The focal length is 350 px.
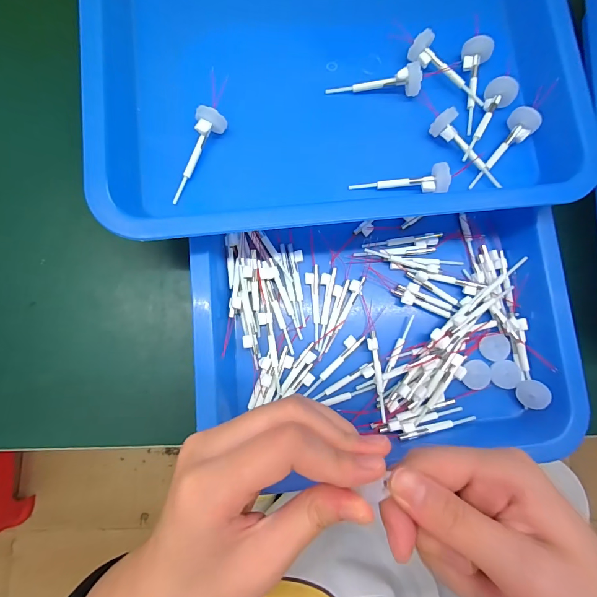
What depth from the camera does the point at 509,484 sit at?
0.144 metres

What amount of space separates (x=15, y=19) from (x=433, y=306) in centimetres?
52.6

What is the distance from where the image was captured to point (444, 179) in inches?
9.16

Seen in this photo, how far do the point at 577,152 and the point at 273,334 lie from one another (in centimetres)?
24.0

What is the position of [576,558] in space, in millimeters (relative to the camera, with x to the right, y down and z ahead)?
(104, 97, 130)

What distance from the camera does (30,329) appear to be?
575 mm

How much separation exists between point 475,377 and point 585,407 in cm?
6.9

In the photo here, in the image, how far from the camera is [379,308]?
26.7 centimetres

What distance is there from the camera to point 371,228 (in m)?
0.272

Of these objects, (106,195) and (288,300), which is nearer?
(106,195)

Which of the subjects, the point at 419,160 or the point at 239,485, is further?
the point at 419,160

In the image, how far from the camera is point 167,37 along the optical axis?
25.5 cm

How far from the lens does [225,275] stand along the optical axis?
25.6 centimetres

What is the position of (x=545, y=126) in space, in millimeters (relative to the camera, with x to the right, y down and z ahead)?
(177, -124, 248)

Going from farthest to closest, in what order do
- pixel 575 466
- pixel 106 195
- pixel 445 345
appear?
pixel 575 466 → pixel 445 345 → pixel 106 195

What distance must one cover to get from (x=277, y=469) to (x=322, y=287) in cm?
15.4

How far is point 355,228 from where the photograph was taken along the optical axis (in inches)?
10.67

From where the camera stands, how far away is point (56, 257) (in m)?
0.589

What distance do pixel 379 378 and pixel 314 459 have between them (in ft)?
0.409

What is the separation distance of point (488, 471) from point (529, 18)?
31.3 cm

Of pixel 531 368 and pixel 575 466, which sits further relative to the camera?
pixel 575 466

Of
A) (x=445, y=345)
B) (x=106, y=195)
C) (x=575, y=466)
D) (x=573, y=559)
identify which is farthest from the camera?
(x=575, y=466)

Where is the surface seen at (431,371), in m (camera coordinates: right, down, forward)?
(0.097, 0.054, 0.253)
